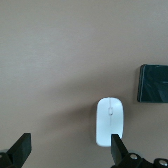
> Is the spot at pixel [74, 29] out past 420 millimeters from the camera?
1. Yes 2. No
2.
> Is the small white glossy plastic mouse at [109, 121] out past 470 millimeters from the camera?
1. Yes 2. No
2.
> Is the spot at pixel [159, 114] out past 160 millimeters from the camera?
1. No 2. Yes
2.
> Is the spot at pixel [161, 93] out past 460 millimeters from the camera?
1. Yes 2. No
2.
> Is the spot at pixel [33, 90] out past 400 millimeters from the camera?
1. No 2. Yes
1.
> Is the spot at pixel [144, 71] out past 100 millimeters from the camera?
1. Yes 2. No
1.
